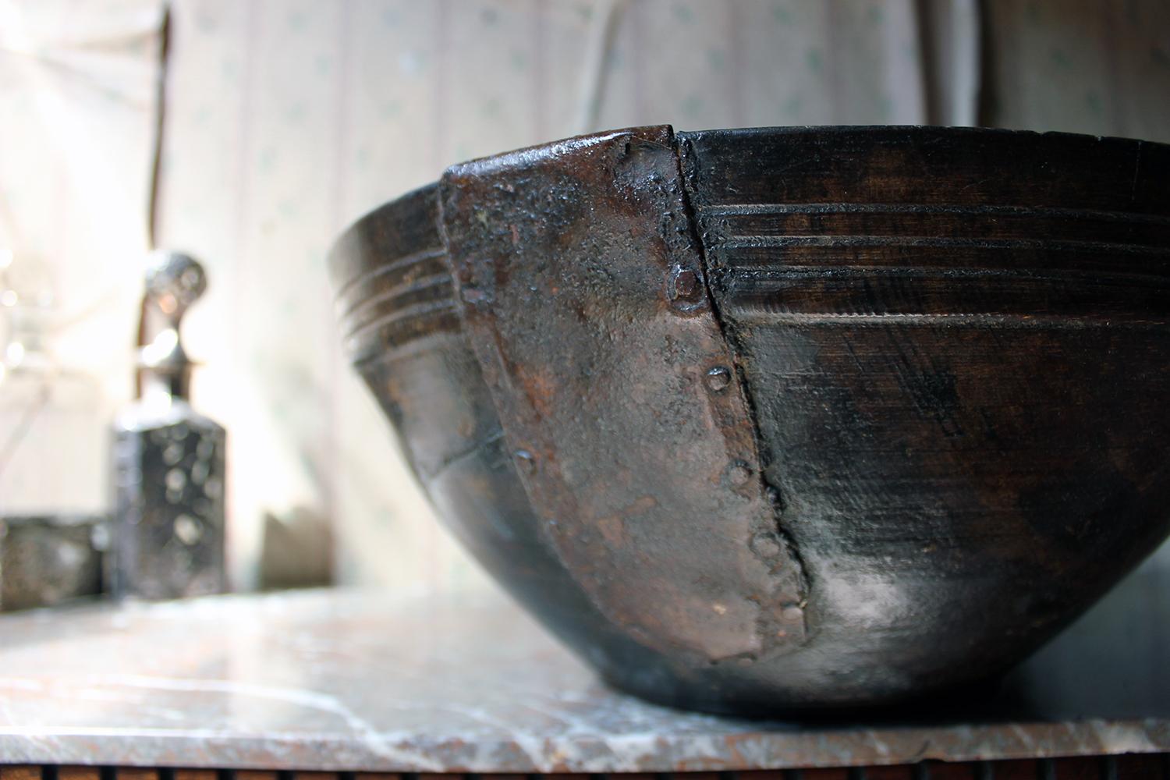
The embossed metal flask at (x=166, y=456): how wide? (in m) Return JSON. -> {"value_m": 0.063}
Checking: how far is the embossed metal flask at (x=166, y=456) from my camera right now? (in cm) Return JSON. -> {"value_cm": 66.1}
